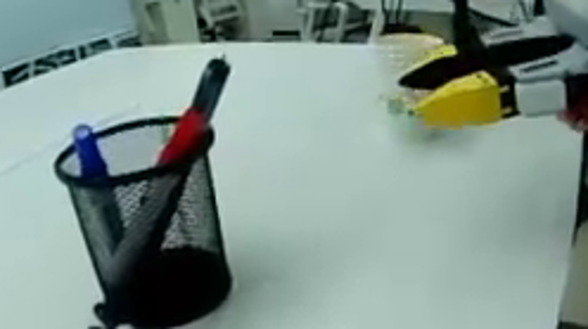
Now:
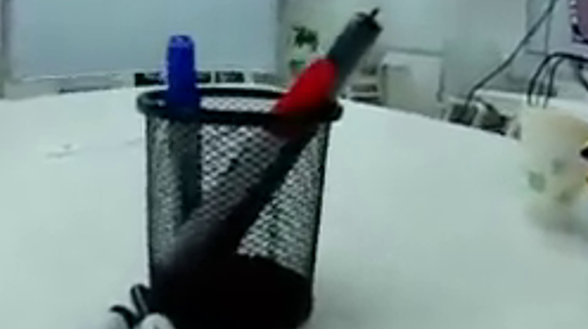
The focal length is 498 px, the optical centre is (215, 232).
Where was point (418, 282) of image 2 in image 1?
[310, 229]
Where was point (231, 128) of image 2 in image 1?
[136, 183]
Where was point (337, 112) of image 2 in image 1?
[211, 136]
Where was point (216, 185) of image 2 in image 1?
[135, 217]
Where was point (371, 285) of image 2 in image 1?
[272, 243]
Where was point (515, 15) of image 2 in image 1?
out of view
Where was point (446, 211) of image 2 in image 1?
[323, 150]
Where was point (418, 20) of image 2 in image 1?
out of view
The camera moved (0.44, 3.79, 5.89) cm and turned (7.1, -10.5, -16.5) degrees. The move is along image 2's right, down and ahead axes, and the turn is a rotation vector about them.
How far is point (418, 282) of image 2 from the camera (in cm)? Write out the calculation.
Match in image 1: (310, 229)
Lens distortion: too large to triangulate
Estimated depth ≈ 26.1 cm
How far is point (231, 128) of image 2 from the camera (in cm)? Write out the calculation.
Match in image 1: (136, 183)
Lens distortion: small
Without the rotation = (136, 183) rotated by (-7.1, 10.5, 16.5) degrees = (235, 237)
Parallax in y = 237 - 128 = 109 px
Pixels from centre = 237 - 232 = 5 px
Depth = (focal length · move down - pixels from centre · move ahead) / parallax = (498 · 3.79 - 5 · 5.89) / 109 = (1887.42 - 29.45) / 109 = 1857.97 / 109 = 17.0 cm
